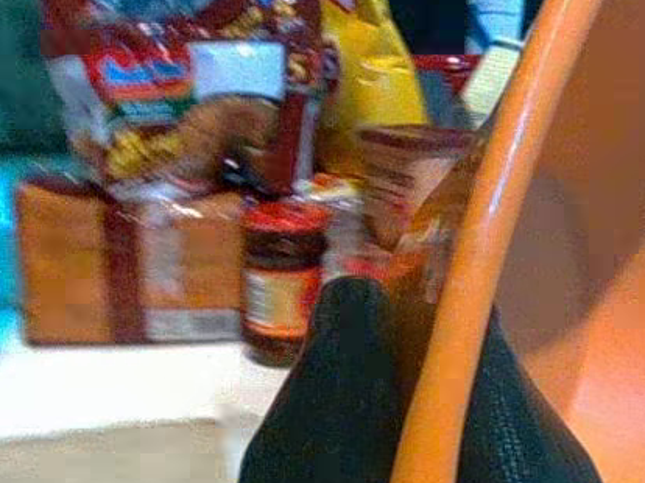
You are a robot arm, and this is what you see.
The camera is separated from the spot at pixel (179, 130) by 0.441 m.
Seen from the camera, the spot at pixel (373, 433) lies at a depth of 0.061 m.
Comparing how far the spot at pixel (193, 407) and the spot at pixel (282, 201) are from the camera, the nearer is the spot at pixel (193, 407).
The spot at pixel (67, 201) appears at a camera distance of 0.440 m.
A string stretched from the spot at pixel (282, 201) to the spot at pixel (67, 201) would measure 0.147 m.
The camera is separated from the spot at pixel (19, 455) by 0.329 m.
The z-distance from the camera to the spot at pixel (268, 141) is 0.448 m.
